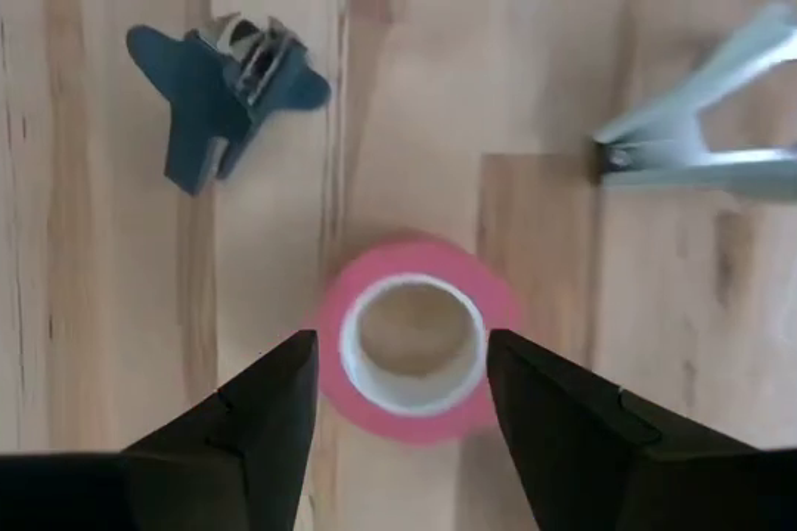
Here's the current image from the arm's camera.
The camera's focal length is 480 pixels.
In image coordinates, the gripper lies on the following side of the silver remover at (666, 132): left.
In the frame, the silver remover at (666, 132) relative to the pink tape at (415, 337) is on the right.
the on-screen vertical direction for getting the silver remover at (666, 132) to the pink tape at (415, 337) is down
